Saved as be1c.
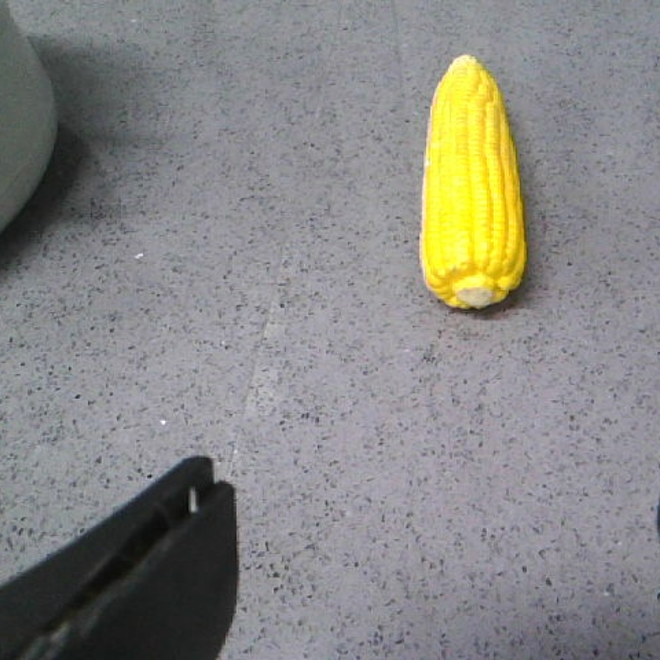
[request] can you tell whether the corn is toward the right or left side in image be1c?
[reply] Right.
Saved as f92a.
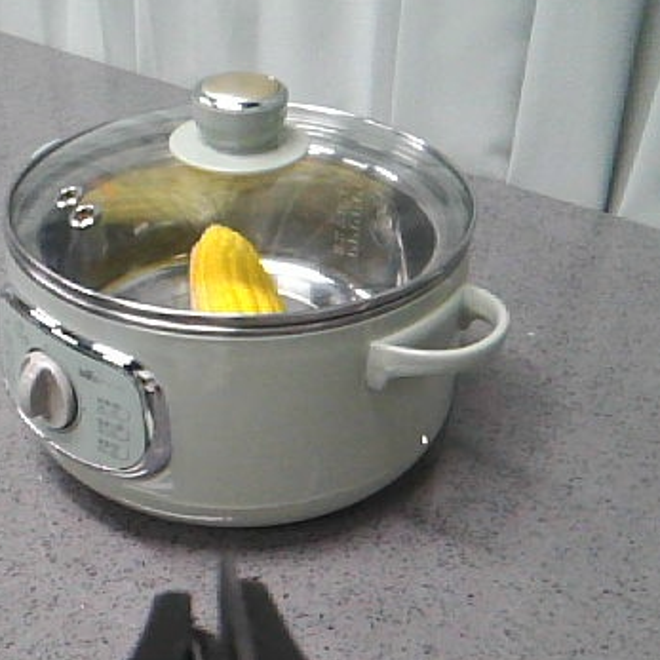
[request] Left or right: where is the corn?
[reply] Left.
